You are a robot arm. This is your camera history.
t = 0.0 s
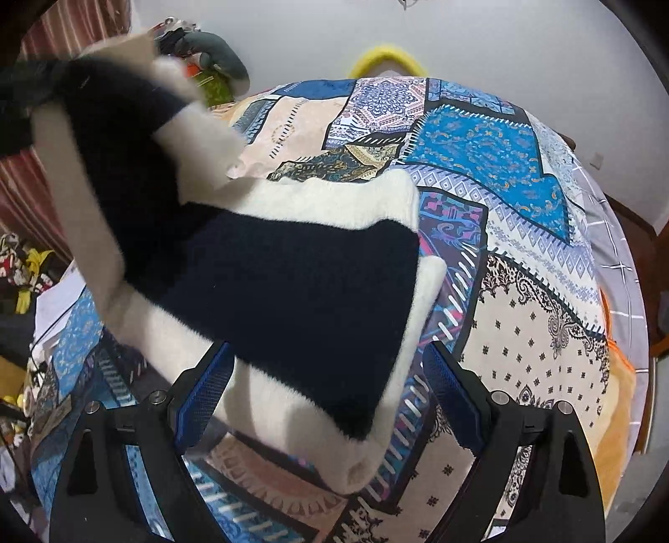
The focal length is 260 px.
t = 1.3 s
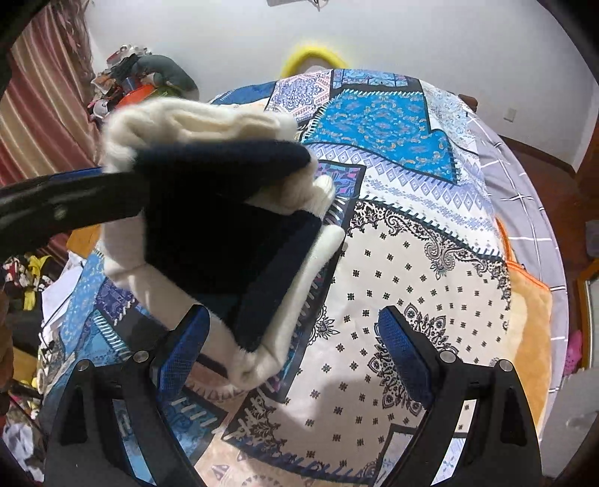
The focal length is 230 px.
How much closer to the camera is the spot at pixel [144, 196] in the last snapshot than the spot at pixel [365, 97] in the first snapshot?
0.355 metres

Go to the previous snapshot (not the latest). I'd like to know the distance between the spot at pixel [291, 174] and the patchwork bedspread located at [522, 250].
0.332 metres

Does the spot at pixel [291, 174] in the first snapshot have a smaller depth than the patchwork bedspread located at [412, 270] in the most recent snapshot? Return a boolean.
false

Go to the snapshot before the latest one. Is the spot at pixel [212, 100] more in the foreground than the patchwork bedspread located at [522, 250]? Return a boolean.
false

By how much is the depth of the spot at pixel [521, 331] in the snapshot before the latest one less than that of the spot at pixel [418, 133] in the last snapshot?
0.170 metres

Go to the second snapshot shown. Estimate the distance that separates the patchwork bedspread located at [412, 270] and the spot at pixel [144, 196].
0.225 metres

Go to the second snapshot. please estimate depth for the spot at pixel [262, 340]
0.151 metres

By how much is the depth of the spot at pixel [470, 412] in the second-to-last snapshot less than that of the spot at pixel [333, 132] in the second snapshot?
0.269 metres

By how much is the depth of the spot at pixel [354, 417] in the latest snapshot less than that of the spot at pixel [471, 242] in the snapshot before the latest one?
0.059 metres

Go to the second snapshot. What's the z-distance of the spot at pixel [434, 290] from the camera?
0.199 metres

